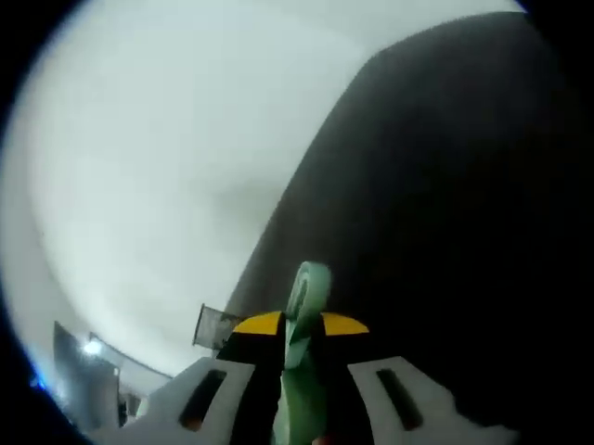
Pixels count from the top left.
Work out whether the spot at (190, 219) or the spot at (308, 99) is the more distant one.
the spot at (190, 219)
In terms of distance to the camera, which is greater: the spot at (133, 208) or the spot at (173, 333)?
the spot at (173, 333)
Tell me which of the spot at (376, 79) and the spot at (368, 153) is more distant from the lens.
the spot at (376, 79)
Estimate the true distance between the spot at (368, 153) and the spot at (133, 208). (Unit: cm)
~64.8 centimeters
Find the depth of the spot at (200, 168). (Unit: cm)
~44.2 centimeters
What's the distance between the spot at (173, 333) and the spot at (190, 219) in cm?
~77.2 centimeters
